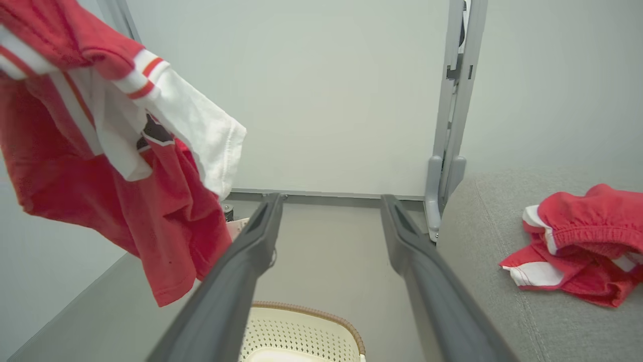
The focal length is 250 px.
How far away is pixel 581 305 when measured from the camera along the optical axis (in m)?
0.241

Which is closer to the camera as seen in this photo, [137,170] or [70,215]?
[137,170]

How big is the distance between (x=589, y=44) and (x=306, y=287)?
36.96 inches

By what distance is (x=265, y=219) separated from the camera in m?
0.094

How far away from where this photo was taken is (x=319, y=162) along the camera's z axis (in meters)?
0.897

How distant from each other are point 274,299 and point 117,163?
630 mm

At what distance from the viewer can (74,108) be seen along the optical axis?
132 mm

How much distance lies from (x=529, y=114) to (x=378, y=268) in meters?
0.598

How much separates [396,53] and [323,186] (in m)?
0.504

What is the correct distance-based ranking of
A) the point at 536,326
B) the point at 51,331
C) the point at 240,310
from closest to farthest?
the point at 240,310 → the point at 536,326 → the point at 51,331

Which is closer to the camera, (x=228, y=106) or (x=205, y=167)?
(x=205, y=167)

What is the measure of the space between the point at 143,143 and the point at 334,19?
0.653 meters

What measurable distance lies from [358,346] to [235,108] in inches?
31.00

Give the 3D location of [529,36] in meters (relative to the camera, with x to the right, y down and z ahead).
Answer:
(0.504, -0.347, 0.573)

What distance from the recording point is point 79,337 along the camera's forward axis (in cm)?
64.7

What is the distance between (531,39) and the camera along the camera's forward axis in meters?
0.575

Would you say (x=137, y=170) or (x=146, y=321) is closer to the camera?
(x=137, y=170)

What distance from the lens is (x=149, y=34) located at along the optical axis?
31.34 inches

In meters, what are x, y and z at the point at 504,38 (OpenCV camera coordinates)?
(0.453, -0.348, 0.588)

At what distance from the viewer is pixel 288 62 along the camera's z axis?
74.2 cm

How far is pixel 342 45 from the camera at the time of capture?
68.5cm

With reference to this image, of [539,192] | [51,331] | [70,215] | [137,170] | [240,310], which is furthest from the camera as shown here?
[51,331]

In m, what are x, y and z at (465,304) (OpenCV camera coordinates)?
(0.037, 0.032, 0.062)
